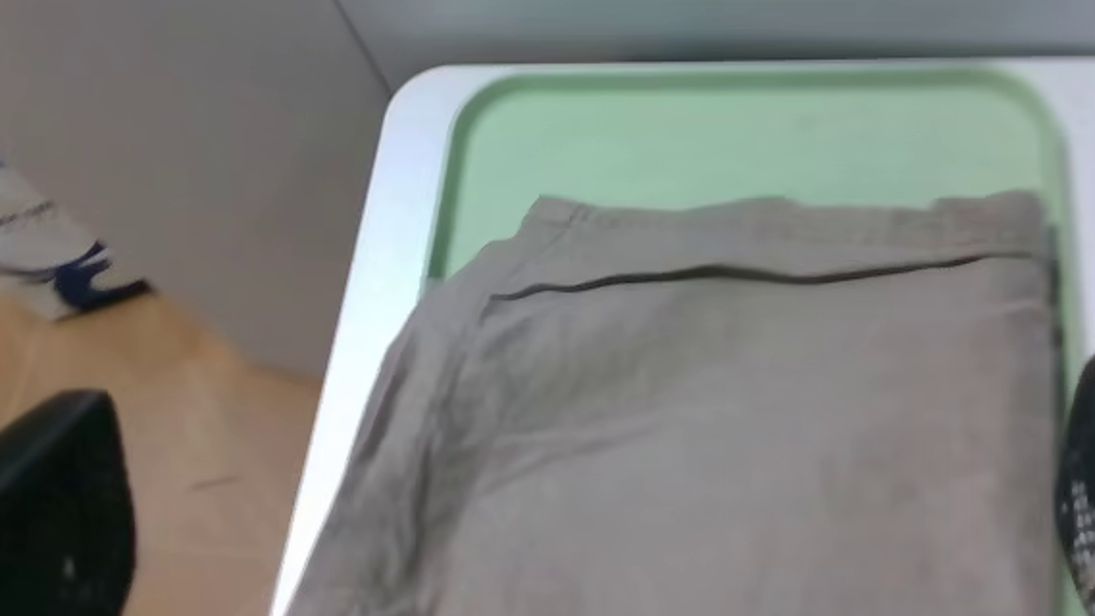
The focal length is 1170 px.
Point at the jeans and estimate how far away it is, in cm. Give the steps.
Position in the image: (734, 418)
Opposite edges: (364, 410), (1055, 410)
Size in the image = 1055 - 364 = 691 px
Real size ≈ 25.3 cm
Depth = focal length · real size / size in the image = 1170 · 25.3 / 691 = 42.8 cm
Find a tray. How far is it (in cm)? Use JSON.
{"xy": [749, 129], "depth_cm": 51.7}
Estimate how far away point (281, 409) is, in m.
1.320
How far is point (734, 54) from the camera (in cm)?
55.6
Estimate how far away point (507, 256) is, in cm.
47.8
